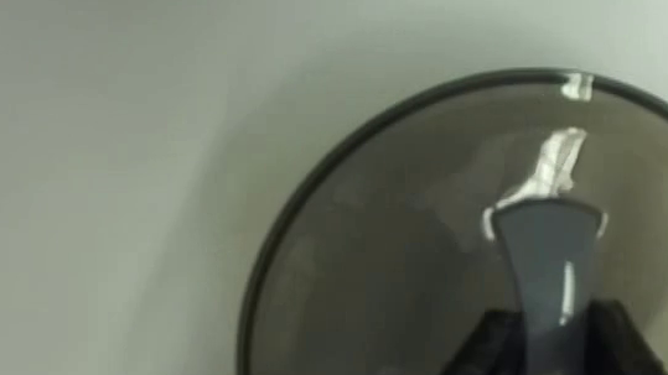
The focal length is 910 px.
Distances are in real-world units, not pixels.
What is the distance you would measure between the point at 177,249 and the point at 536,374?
0.09m

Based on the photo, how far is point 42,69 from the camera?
0.20 metres

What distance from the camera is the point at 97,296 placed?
8.39 inches

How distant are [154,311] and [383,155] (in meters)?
0.07

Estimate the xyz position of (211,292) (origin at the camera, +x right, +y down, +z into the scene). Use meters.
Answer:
(-0.029, 0.025, 0.214)

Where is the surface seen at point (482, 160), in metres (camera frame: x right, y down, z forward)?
(0.031, -0.006, 0.190)

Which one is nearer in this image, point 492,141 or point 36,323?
point 492,141

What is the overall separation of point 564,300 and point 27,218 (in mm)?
120

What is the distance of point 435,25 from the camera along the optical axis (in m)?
0.20

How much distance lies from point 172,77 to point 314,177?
3.8cm

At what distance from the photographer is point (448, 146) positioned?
0.19 meters

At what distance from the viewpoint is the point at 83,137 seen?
0.664ft

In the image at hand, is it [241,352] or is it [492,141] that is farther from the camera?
[241,352]

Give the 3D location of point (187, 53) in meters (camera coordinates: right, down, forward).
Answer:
(-0.031, -0.028, 0.198)

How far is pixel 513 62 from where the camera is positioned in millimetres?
202

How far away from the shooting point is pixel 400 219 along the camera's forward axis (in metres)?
0.20

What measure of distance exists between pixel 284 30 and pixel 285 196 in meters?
0.04

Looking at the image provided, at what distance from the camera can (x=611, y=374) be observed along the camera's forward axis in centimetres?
13.8

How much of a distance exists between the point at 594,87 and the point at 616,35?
1.3 centimetres

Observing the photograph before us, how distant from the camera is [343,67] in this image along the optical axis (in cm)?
20.1
